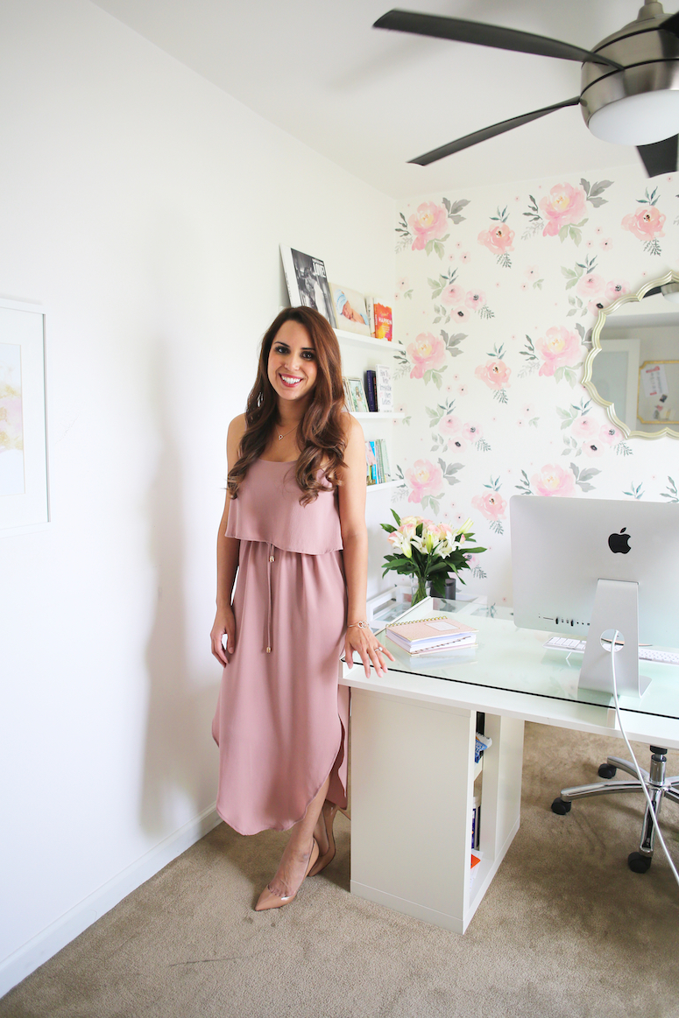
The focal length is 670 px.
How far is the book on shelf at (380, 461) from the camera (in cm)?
339.8
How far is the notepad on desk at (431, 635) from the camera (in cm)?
184.5
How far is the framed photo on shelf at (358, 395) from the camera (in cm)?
315.4
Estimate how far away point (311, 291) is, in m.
2.738
